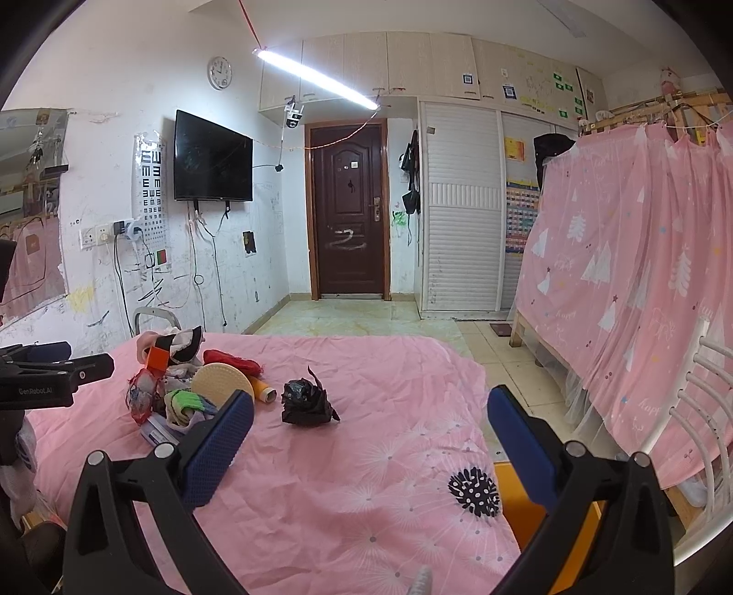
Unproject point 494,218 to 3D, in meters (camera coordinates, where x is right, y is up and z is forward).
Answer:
(1.125, 0.835, 2.228)

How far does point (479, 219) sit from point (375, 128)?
60.10 inches

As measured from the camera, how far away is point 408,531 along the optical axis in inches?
5.27

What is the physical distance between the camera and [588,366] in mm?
1023

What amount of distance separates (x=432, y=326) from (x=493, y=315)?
2.121 feet

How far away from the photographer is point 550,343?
139.6 cm

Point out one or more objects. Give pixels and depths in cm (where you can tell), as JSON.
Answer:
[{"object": "pink curtain", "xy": [642, 274]}, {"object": "orange container", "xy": [522, 500]}, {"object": "wrapper", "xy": [141, 393], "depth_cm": 20.2}, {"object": "crumpled black plastic bag", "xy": [304, 403], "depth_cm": 22.8}]

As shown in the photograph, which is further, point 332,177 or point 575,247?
point 332,177

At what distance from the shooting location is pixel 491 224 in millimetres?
2250

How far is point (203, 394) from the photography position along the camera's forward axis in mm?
249

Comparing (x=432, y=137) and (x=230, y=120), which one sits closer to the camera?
(x=230, y=120)

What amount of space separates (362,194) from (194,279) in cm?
202.9

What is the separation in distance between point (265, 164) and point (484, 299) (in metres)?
2.493

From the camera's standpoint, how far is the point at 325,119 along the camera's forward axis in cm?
244.1

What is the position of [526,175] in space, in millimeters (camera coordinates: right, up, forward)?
(1486, 1285, 2095)

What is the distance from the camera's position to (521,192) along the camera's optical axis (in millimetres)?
2157

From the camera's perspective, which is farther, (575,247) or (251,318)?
(251,318)

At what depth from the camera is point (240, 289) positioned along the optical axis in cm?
210.2
